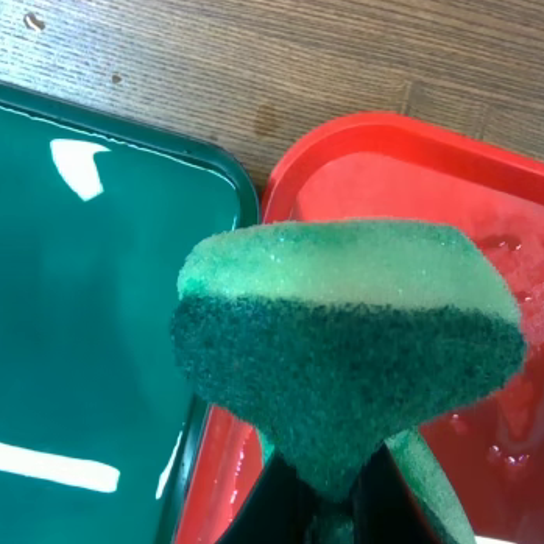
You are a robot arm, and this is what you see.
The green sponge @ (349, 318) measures 4.3 cm across.
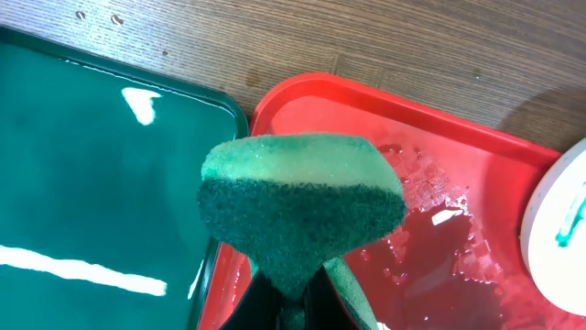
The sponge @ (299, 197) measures 4.4 cm across.
